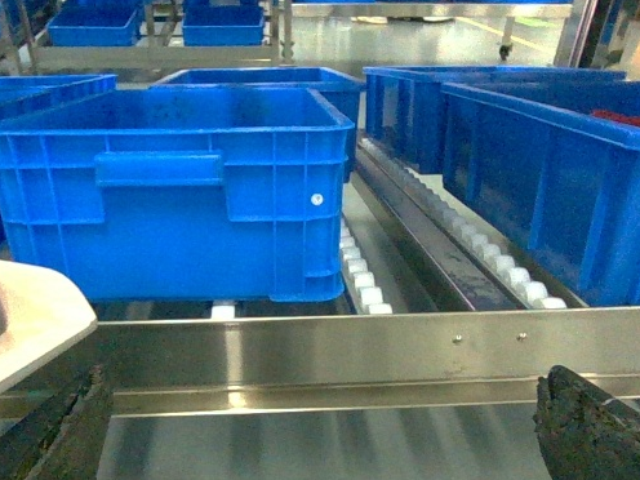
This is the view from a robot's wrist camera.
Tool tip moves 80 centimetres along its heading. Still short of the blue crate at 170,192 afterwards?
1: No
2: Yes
1
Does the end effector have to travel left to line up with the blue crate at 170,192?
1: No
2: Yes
2
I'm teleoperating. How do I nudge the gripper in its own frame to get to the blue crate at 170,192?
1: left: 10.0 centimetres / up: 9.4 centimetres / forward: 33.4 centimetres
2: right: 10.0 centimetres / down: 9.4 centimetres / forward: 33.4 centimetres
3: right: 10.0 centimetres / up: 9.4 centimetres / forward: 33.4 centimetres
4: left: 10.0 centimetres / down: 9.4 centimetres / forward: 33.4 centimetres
4
